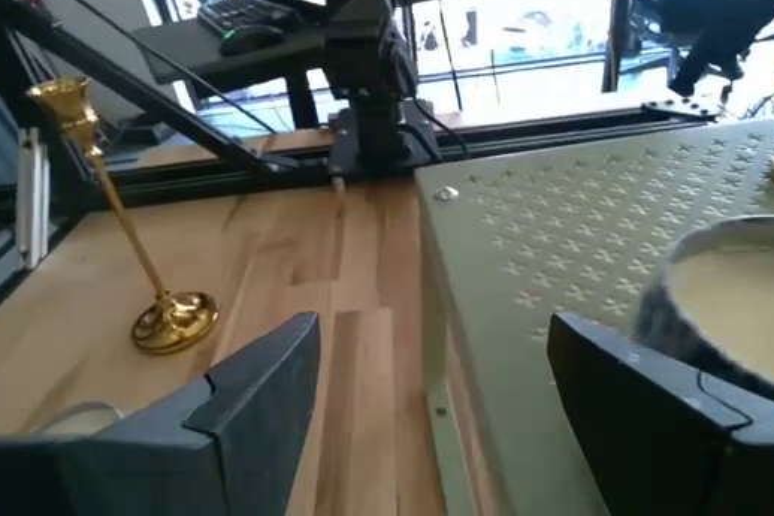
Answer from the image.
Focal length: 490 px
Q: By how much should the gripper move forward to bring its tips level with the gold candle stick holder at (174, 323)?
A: 9 inches
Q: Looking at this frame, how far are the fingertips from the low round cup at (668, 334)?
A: 2 inches
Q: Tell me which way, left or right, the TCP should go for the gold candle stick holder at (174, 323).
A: left
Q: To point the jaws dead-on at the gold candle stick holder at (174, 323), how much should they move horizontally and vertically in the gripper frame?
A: 7 inches left, 5 inches down
